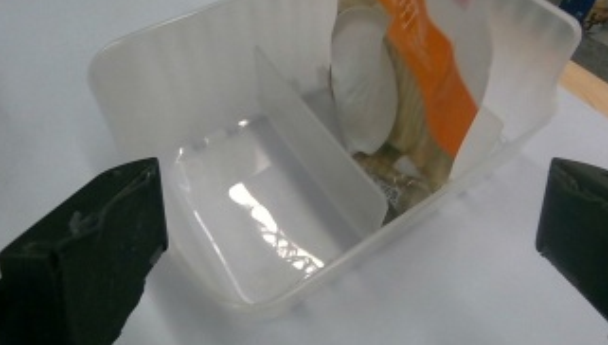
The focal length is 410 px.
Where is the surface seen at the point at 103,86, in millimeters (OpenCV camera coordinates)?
(-96, -41, 196)

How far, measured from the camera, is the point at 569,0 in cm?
128.6

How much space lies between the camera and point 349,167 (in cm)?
20.2

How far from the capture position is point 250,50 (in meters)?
0.251

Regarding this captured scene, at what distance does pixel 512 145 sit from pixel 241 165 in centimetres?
16.5

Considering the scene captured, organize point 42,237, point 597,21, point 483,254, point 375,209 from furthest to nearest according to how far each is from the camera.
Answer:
point 597,21 > point 483,254 > point 375,209 > point 42,237

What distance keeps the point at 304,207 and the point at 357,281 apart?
5.5 cm

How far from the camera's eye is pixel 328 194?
10.14 inches

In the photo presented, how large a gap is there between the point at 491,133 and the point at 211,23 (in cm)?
16.6

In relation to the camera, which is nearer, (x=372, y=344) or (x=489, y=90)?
(x=372, y=344)

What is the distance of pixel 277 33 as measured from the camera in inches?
9.98

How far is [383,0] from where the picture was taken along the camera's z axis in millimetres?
206

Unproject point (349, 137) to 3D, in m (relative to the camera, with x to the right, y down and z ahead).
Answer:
(0.027, -0.021, 0.245)

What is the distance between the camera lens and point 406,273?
0.768 ft

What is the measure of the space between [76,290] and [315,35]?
23.9 cm

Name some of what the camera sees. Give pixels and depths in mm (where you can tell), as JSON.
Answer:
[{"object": "upright orange-and-white snack pouch", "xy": [417, 29], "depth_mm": 164}, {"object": "thin clear plastic divided tub", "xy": [294, 209]}, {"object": "clear divided container", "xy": [199, 74]}]

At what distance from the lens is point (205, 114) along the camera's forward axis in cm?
26.6

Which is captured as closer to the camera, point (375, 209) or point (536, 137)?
point (375, 209)
